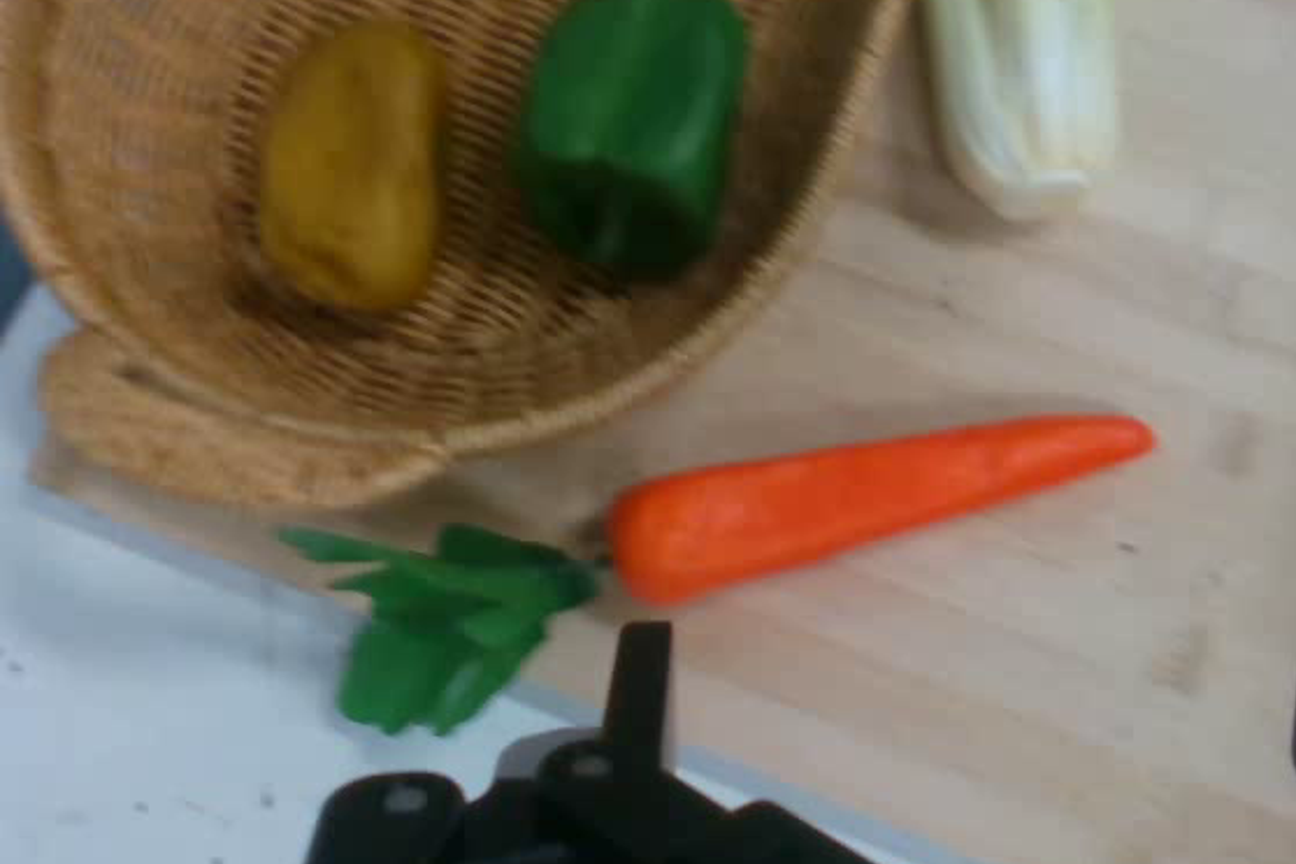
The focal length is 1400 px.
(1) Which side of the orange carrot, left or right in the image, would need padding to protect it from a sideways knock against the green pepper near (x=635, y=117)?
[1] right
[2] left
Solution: 2
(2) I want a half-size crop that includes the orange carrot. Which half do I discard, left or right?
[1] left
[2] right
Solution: 1
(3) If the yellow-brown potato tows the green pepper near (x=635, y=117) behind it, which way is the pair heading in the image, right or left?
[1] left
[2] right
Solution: 1
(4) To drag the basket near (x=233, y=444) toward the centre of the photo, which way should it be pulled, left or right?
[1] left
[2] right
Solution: 2
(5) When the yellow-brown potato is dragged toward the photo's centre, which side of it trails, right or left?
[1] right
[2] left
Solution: 2
